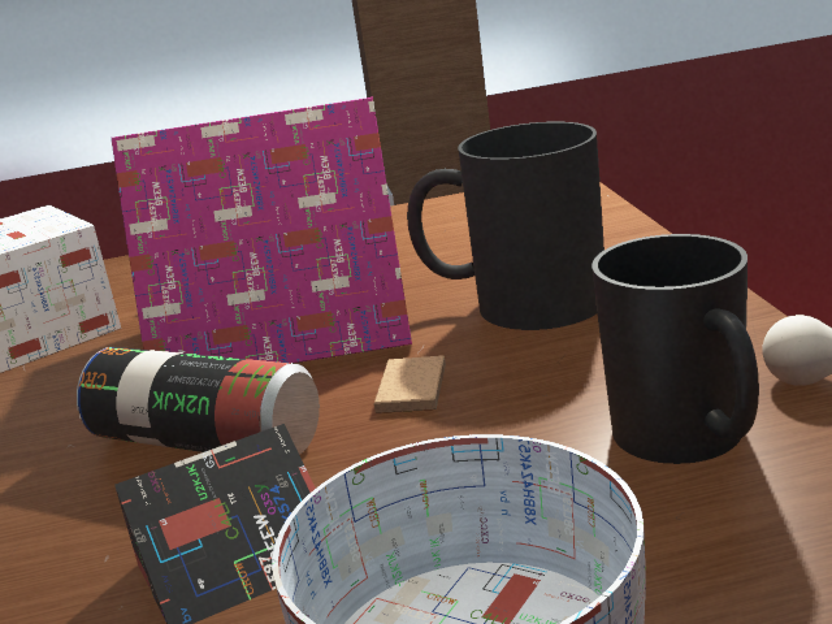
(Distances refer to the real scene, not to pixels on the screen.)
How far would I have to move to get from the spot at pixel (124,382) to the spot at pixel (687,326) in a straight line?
Approx. 30.2 cm.
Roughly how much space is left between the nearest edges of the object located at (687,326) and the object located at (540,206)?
Approx. 11.3 cm.
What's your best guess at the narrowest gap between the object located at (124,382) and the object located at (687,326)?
Approx. 15.5 cm.
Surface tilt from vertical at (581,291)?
Approx. 1°.
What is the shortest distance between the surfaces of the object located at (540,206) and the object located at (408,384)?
Approx. 6.1 cm.
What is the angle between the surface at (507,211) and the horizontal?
Approx. 90°.
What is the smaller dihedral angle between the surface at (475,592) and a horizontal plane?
Approx. 0°.
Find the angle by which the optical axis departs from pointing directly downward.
Approx. 67°.
